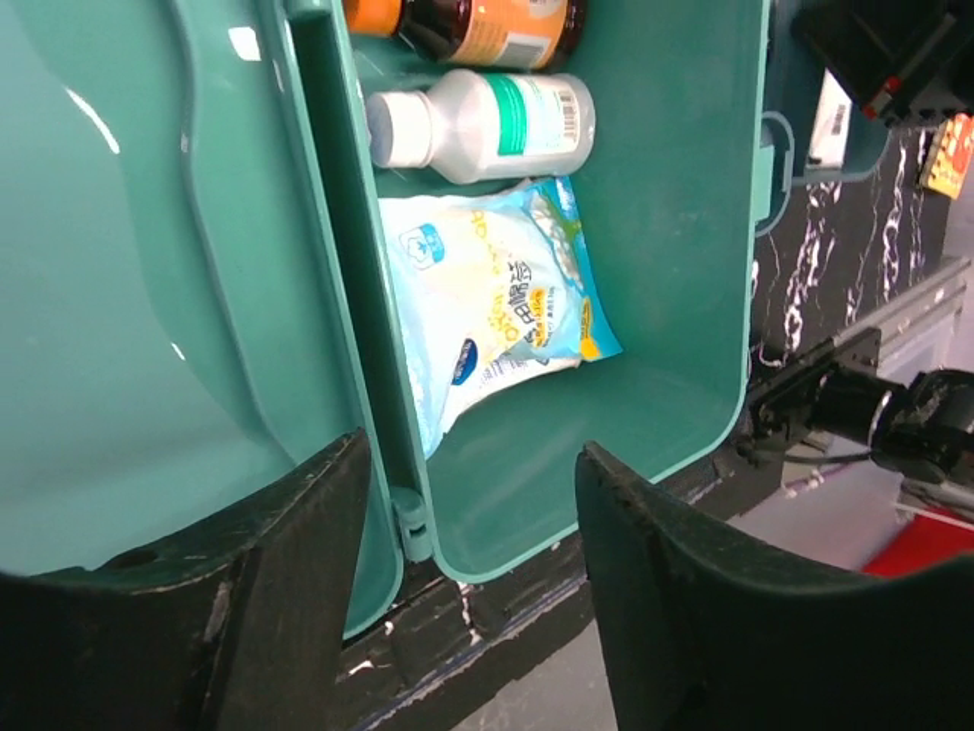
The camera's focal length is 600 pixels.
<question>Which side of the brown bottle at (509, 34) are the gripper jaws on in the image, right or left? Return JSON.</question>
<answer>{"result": "left"}</answer>
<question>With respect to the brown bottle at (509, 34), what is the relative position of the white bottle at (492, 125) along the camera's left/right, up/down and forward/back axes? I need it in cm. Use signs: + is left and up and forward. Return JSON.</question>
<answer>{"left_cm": 0.7, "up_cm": -3.5, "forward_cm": 0.4}</answer>
